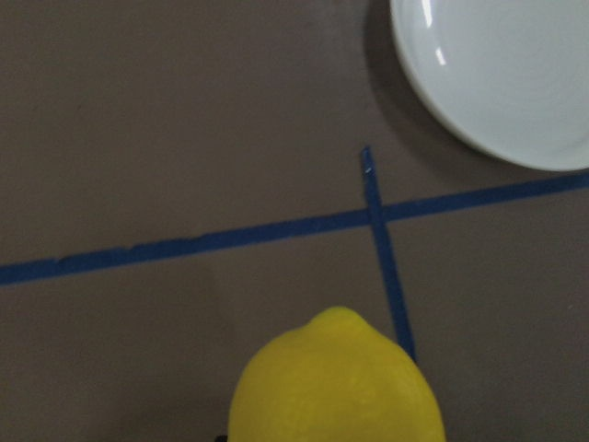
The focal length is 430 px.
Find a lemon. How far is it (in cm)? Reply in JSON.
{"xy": [329, 381], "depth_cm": 13.1}
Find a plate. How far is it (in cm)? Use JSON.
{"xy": [498, 68], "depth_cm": 28.0}
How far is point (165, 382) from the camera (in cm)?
22.2
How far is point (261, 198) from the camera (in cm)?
24.2
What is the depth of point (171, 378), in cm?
22.3
